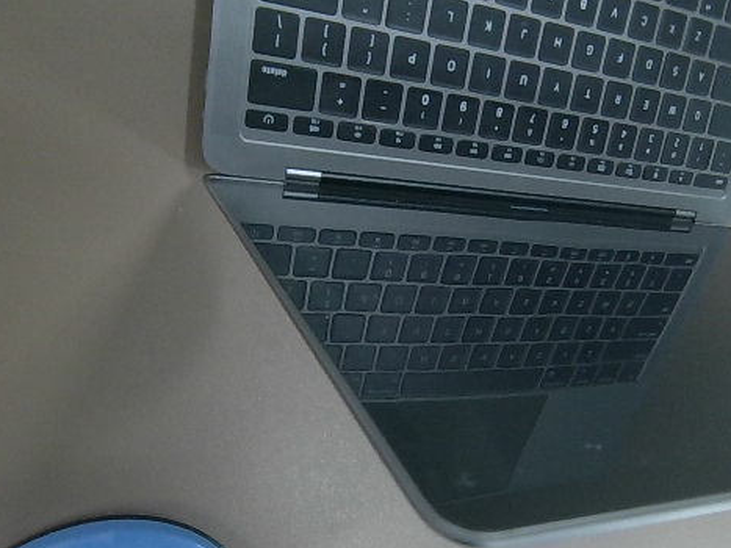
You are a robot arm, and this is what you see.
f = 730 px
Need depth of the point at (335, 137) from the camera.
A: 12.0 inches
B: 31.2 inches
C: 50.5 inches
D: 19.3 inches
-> A
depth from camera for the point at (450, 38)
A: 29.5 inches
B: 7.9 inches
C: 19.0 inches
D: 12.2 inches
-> D
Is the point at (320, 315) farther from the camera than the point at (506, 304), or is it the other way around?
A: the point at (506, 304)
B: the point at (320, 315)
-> A
